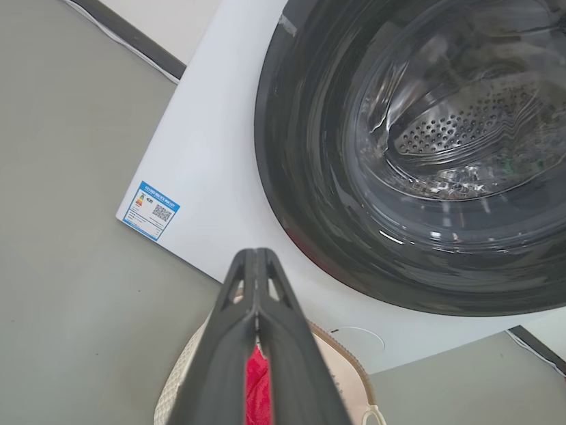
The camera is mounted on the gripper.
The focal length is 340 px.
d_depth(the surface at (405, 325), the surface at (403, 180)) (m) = 0.137
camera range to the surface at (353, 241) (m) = 0.454
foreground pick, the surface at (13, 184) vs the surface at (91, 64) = surface at (13, 184)
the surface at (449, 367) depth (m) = 0.830
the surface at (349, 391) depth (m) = 0.509
